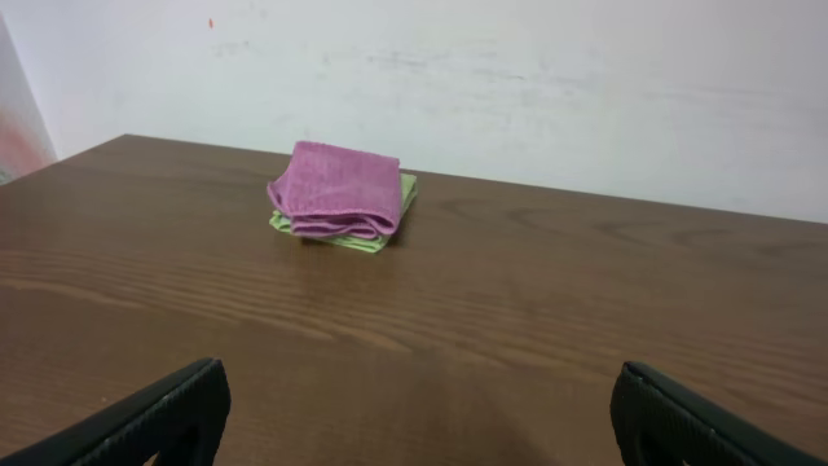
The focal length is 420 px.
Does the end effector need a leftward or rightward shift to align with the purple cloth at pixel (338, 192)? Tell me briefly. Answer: The purple cloth at pixel (338, 192)? left.
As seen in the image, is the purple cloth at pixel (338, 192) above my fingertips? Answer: Yes.
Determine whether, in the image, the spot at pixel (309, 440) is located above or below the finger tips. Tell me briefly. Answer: The spot at pixel (309, 440) appears below the finger tips in the image.
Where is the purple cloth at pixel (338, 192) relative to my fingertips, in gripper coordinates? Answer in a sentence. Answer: Shift 8.0 cm to the left, 7.6 cm down and 32.6 cm forward.
